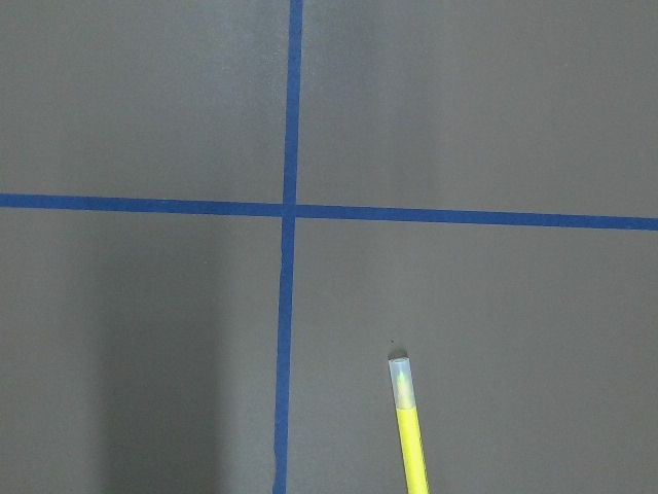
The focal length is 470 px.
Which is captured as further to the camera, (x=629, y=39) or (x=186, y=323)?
(x=629, y=39)

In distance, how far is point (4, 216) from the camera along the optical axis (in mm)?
348

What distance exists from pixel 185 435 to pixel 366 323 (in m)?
0.158

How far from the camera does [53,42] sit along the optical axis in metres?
0.356

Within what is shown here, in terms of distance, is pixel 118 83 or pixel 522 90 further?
pixel 522 90

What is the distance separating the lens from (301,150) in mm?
367

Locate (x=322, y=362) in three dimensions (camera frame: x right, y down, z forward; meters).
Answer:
(-0.005, 0.090, 0.362)

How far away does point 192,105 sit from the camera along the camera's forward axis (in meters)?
0.362

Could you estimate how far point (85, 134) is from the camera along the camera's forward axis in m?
0.355

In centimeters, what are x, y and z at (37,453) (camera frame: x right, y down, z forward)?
(-21.2, 15.2, 34.4)

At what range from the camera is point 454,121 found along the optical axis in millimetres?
377

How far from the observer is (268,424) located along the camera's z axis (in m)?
0.357

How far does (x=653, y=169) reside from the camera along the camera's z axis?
388 mm

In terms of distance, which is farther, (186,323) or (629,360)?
(629,360)

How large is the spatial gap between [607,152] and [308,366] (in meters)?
0.295

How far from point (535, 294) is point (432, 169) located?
0.423 feet

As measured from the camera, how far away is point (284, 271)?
1.190 feet

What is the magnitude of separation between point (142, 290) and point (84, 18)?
212 mm

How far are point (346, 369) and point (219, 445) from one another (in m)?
0.110

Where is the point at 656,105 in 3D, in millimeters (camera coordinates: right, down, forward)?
(271, -116, 391)

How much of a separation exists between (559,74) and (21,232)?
0.436 meters
